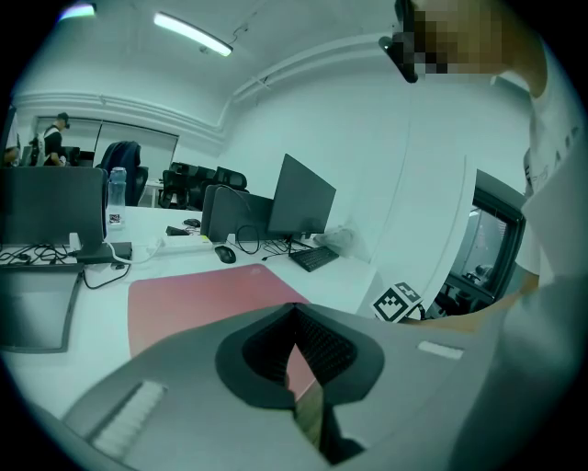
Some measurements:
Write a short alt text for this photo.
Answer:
Fisheye view of a gripper over a white office desk with computer equipment.
How far is the mat at [201, 295] from the spot at pixel [247, 298]? No need to be exact. Tell me briefly.
Answer:
Around 119 millimeters, point to point.
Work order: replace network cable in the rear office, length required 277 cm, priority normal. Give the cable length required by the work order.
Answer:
The work order requires a cable length of 277 cm.
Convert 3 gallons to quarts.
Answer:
12 quarts
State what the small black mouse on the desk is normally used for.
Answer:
Moving a computer's pointer and clicking
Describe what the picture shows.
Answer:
A gripper with dark jaws points toward a white desk with a reddish mat, a mouse, a keyboard and screens, while a person stands close by on the right and others are in the background of the office.
Check whether the distance from the camera to the spot at pixel [285, 200] is below 400 millimeters.
Answer:
no
